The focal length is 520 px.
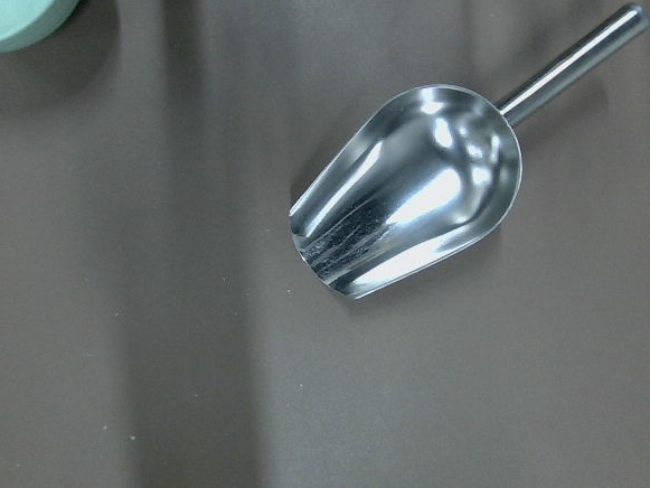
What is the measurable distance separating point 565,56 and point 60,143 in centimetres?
32.0

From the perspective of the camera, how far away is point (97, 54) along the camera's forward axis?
343mm

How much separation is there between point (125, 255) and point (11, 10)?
173 millimetres

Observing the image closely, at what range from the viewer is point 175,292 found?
346 mm

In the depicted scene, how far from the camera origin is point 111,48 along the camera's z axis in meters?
0.342

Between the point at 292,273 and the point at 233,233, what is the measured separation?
4.8cm

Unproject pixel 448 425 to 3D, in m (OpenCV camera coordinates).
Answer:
(0.083, 0.122, 0.347)

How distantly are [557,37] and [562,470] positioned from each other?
29.0 centimetres

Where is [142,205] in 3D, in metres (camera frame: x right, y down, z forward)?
(-0.121, -0.026, 0.345)

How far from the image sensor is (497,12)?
34.0 centimetres

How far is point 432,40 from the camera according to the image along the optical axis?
1.118ft

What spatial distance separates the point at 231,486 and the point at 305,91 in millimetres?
269

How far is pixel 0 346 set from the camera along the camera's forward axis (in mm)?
348

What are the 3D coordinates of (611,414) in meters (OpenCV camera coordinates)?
(0.193, 0.115, 0.345)

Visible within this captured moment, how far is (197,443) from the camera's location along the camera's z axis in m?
0.348

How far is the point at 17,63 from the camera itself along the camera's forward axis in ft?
1.126

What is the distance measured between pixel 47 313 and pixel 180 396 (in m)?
0.104

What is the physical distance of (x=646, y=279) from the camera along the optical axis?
343 millimetres
